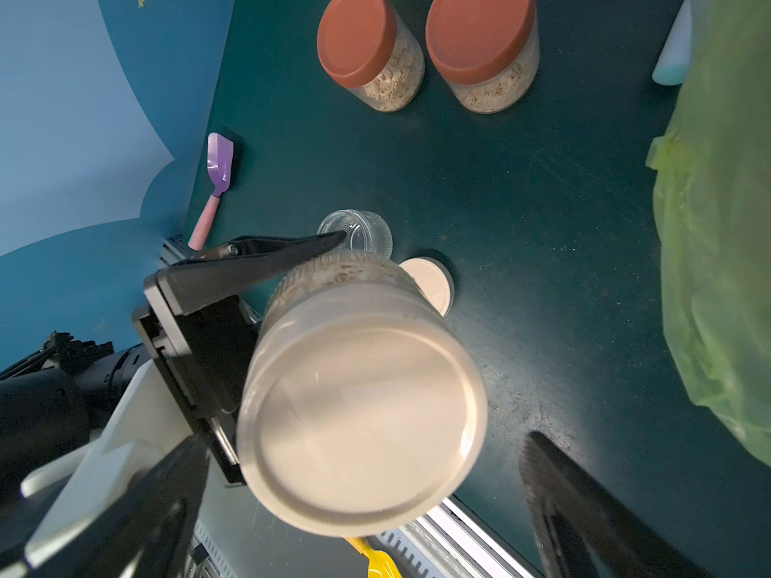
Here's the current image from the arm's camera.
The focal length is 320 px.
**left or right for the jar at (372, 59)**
Easy: right.

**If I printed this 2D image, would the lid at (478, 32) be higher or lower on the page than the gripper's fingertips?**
In the 2D image, the lid at (478, 32) appears higher than the gripper's fingertips.

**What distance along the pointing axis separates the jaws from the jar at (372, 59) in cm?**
Close to 29.4cm.

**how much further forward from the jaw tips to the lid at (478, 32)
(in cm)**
Close to 24.2cm.

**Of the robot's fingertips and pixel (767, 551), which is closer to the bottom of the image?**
Pixel (767, 551) is nearer the bottom of the image than the robot's fingertips.

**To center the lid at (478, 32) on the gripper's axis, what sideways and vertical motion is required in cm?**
Slide 9.3cm to the right and 13.0cm up.

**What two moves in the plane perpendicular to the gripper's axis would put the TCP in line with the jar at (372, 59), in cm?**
Move the gripper 1.3cm to the right and 11.8cm up.

